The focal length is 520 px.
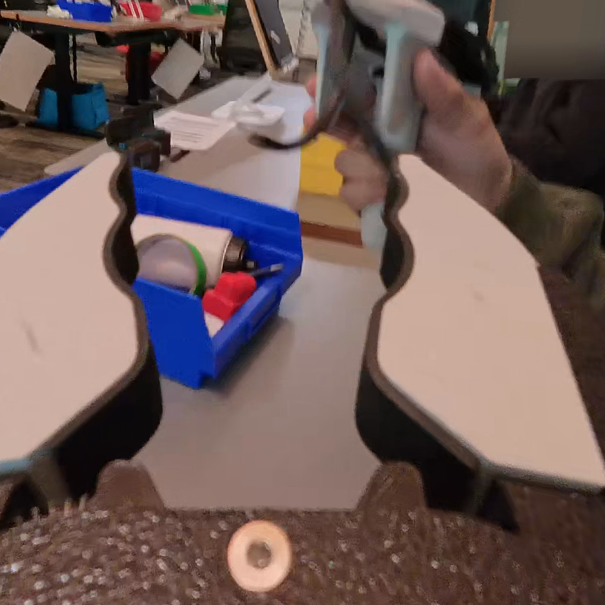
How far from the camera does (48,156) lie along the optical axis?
2801 mm

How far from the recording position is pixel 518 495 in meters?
0.065

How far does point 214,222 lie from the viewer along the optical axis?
60.9 centimetres

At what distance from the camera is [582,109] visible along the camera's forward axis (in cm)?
94.9

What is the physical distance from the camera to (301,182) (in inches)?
33.65

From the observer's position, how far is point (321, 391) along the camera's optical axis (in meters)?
0.494

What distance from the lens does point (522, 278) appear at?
0.297 feet

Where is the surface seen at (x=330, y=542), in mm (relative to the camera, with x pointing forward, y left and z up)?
(56, -2, -22)

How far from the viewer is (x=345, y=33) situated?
0.223 metres

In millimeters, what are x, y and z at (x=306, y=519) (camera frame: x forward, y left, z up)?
(57, 0, -20)

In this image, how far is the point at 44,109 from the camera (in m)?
3.176
